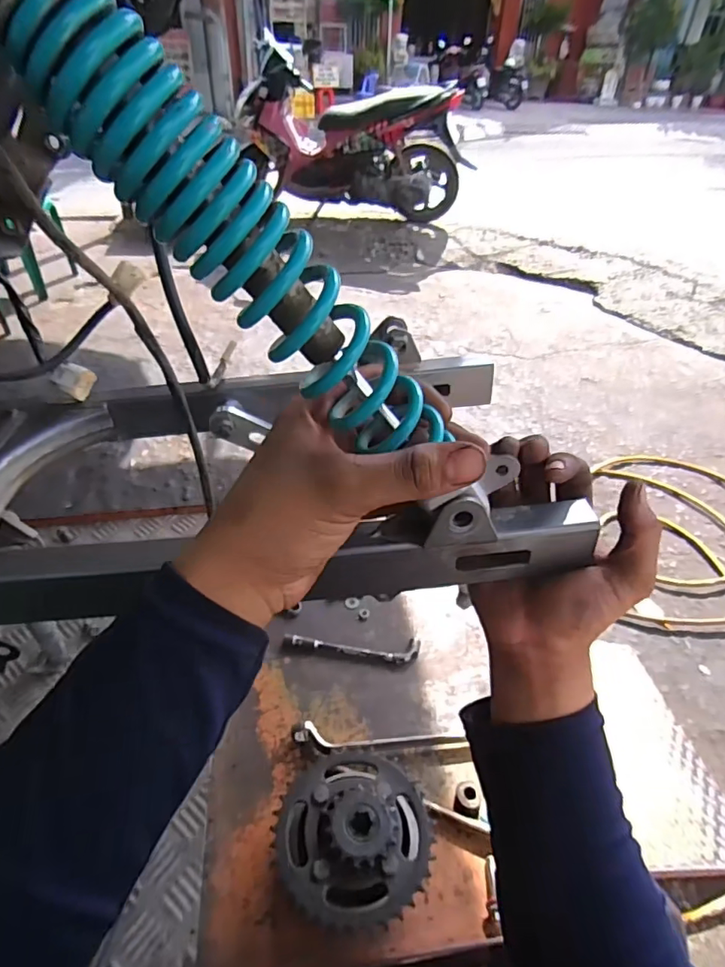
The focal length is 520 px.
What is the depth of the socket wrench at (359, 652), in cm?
65.0
